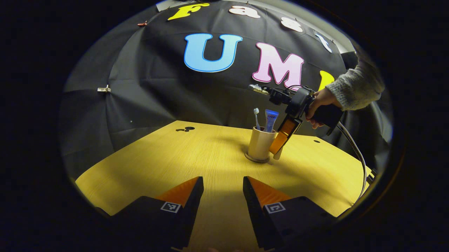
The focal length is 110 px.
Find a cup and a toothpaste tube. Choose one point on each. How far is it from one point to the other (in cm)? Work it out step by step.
Cup: pixel (257, 153), depth ≈ 35.0 cm
Toothpaste tube: pixel (272, 114), depth ≈ 31.9 cm
Gap in the image plane ≈ 14.4 cm
Depth gap = 35.0 - 31.9 = 3.1 cm
Distance = √(gap in the image plane² + depth gap²) = √(14.4² + 3.1²) = 14.7 cm
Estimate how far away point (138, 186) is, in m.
0.161
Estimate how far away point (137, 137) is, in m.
0.569
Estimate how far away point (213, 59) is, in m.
0.478
